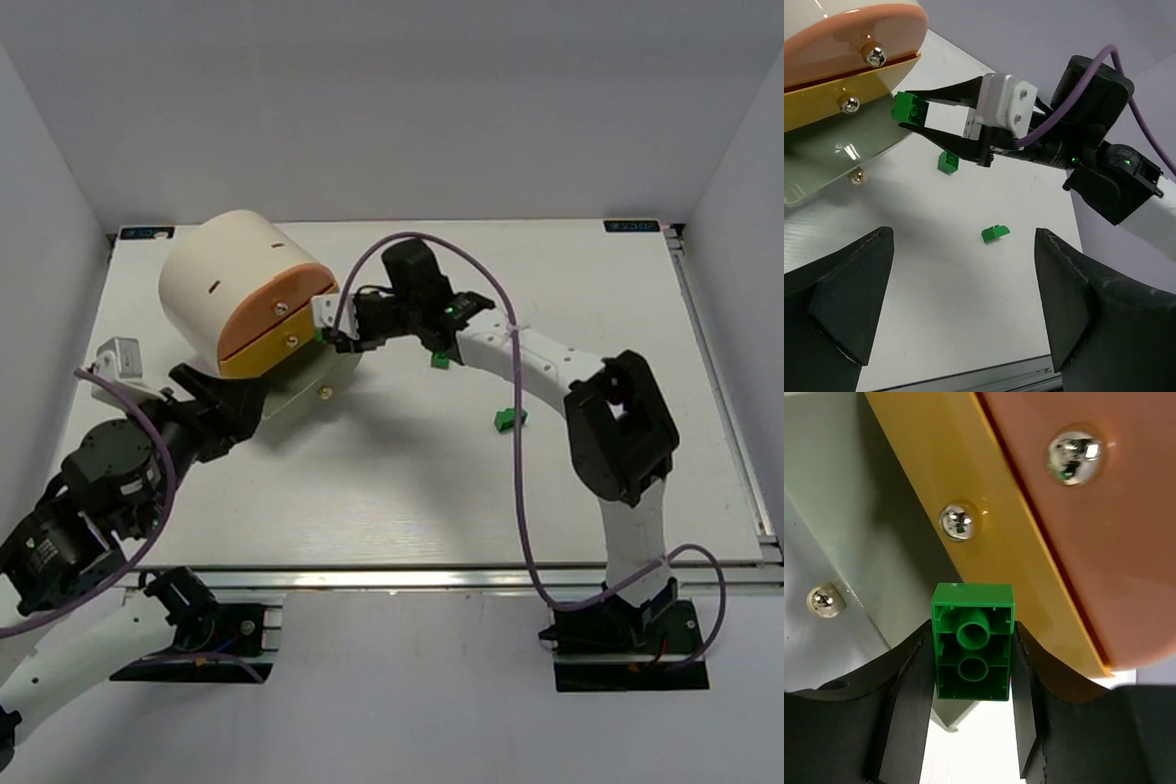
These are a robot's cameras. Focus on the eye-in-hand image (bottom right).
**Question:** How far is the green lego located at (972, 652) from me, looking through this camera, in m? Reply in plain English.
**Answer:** Seen from the camera, the green lego located at (972, 652) lies at a depth of 0.131 meters.

